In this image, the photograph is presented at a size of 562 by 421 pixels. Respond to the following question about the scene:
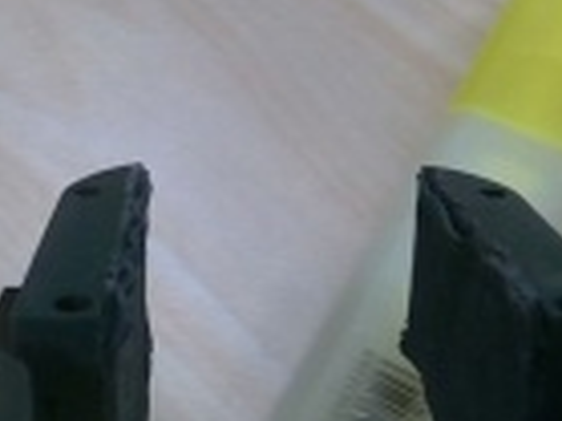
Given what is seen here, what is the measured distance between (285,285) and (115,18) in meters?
0.065

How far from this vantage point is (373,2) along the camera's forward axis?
0.559 feet

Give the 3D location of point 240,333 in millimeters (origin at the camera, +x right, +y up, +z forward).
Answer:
(-7, -19, 138)

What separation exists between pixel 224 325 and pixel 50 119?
52 mm

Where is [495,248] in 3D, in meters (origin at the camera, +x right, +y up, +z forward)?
(0.019, -0.003, 0.079)

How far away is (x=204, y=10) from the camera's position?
0.170 metres

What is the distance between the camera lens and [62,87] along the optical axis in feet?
0.528

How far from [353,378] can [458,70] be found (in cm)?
6.2

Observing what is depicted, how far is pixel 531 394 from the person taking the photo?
0.231ft

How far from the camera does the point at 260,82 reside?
0.528 feet

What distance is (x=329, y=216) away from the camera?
14.8 centimetres

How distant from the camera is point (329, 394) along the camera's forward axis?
0.435 ft

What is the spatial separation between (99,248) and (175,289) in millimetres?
61

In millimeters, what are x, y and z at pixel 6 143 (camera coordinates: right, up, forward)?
(-50, 12, 155)

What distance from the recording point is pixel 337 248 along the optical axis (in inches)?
5.70

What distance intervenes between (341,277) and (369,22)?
2.09 inches

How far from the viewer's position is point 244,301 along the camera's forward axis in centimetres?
14.1

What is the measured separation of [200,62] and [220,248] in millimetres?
39
